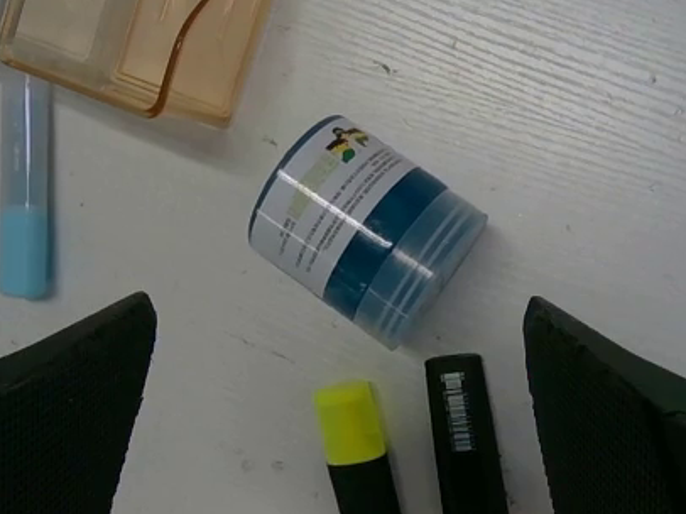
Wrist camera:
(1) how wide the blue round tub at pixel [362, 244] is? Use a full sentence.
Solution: The estimated width of the blue round tub at pixel [362, 244] is 7.2 cm.
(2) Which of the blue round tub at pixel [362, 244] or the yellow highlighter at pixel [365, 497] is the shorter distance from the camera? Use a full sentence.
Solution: Depth-wise, of the blue round tub at pixel [362, 244] and the yellow highlighter at pixel [365, 497], the nearer is the blue round tub.
